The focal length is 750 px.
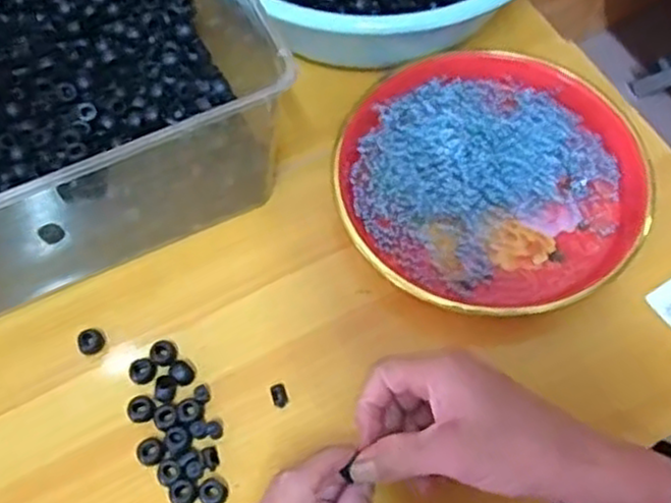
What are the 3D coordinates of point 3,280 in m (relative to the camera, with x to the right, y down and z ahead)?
(-0.224, 0.020, 0.492)

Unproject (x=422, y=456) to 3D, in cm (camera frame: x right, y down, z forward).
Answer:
(4.5, 10.9, 39.4)

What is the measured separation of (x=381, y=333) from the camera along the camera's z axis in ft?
1.657

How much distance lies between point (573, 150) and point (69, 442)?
1.327ft

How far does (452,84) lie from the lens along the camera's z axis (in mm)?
575

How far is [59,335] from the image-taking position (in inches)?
20.11

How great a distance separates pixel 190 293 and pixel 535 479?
0.273m

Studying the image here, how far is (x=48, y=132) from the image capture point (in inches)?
21.51

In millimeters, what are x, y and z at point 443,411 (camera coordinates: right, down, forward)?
(57, 86, 396)

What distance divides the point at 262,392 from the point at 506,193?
22.3 cm

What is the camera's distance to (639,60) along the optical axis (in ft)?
3.758

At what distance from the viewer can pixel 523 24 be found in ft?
2.053

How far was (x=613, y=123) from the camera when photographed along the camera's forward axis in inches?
21.80

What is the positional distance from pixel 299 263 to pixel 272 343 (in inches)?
2.55

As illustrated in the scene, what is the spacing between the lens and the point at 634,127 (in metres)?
0.549

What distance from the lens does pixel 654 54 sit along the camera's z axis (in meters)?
1.114

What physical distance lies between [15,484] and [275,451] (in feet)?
0.540
